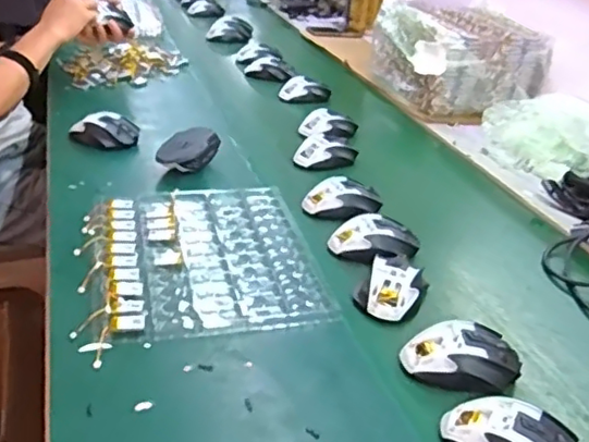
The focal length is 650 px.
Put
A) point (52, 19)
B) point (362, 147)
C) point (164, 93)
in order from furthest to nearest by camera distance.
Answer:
point (362, 147)
point (164, 93)
point (52, 19)

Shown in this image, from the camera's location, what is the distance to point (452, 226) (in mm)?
1364

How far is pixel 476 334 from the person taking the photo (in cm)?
65.8

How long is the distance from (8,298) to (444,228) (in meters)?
0.876

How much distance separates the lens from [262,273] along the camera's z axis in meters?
0.764

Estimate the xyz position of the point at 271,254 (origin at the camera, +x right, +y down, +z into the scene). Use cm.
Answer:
(-2.8, 4.1, 80.5)

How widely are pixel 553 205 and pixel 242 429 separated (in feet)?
2.183

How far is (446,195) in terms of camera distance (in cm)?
136.8

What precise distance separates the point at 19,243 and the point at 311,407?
87.6 cm

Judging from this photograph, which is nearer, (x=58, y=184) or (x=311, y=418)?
(x=311, y=418)

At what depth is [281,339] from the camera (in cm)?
66.9

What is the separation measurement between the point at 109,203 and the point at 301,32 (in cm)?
126.3

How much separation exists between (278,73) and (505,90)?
49.4cm

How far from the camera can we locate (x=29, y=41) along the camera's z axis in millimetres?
1117

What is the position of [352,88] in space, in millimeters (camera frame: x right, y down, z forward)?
(145, -332, 1634)

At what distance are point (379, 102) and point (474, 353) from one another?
3.245 feet

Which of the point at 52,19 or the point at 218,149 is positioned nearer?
the point at 218,149

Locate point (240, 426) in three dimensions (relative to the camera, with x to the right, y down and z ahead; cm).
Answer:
(-4.6, 17.5, 56.2)

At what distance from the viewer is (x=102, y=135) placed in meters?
1.058

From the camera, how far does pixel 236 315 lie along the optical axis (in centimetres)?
70.3

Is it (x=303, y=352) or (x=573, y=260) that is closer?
(x=303, y=352)

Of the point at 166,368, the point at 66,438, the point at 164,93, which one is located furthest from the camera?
the point at 164,93

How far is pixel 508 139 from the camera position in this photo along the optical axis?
1212 millimetres
